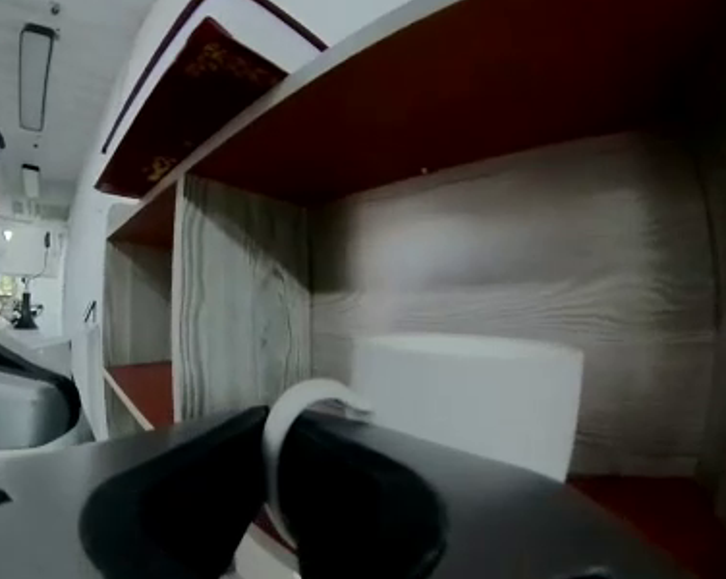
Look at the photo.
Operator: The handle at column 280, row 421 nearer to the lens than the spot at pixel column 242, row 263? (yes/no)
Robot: Yes.
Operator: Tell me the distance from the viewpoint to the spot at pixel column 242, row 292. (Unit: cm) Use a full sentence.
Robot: From the viewpoint of this photo, the spot at pixel column 242, row 292 is 20.8 centimeters away.
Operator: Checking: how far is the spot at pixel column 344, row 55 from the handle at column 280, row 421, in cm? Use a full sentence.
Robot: distance from the spot at pixel column 344, row 55 to the handle at column 280, row 421 is roughly 13.9 centimeters
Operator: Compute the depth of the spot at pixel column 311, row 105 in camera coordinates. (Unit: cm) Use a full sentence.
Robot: The spot at pixel column 311, row 105 sits 12.0 centimeters from the camera.
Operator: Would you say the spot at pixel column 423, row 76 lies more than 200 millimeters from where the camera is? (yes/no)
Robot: No.
